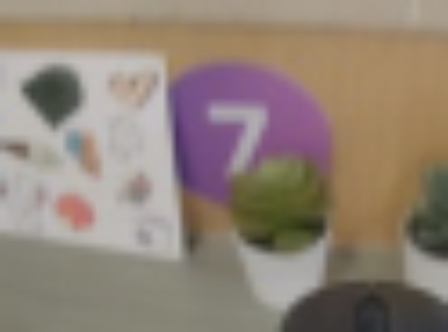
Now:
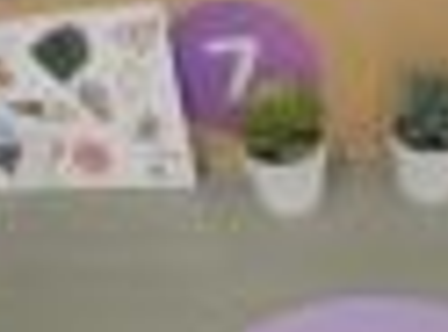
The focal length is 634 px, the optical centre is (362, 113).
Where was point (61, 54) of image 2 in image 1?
[53, 96]
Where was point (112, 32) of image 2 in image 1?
[108, 80]
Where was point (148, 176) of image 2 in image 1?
[133, 242]
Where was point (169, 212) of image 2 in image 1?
[152, 285]
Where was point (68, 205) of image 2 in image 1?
[46, 259]
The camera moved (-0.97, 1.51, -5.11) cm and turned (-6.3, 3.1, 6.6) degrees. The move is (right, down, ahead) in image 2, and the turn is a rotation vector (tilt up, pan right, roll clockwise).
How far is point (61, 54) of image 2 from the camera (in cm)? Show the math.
In image 1: (53, 96)
Lens distortion: too large to triangulate
Estimated depth ~ 42.5 cm
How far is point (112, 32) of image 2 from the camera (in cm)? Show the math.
In image 1: (108, 80)
Lens distortion: too large to triangulate
Estimated depth ~ 41.8 cm
